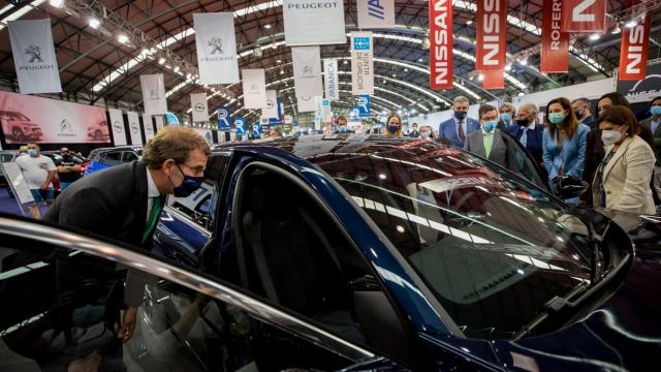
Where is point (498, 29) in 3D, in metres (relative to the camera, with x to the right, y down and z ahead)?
(3.79, -3.53, 7.46)

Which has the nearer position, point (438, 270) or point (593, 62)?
point (438, 270)

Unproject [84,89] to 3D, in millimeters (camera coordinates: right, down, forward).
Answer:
(-15574, -6105, 20906)

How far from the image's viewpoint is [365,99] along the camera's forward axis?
2219 cm

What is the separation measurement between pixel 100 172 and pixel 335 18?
5.65m

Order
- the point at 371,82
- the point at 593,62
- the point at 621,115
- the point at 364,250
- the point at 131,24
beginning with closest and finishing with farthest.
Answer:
1. the point at 364,250
2. the point at 621,115
3. the point at 371,82
4. the point at 131,24
5. the point at 593,62

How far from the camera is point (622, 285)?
3.23 feet

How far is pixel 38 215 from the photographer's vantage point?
5852 mm

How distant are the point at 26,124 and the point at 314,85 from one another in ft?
47.5

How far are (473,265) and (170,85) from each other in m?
28.2

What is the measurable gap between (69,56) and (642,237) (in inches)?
854

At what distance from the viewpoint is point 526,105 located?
15.2 ft

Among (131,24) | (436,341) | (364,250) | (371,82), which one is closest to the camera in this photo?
(436,341)

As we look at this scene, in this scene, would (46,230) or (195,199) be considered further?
(195,199)

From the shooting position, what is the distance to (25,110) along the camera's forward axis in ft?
48.8

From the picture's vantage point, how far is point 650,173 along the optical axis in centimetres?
236

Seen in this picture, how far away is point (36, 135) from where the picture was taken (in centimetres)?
1550

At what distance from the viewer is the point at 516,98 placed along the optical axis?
20.1 m

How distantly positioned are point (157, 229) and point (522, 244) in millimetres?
2176

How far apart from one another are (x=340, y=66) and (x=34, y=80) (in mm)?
28831

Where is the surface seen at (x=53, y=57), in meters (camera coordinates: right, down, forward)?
(-7.22, -3.35, 8.61)

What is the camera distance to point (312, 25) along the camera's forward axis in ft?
20.2

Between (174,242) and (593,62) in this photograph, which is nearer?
(174,242)
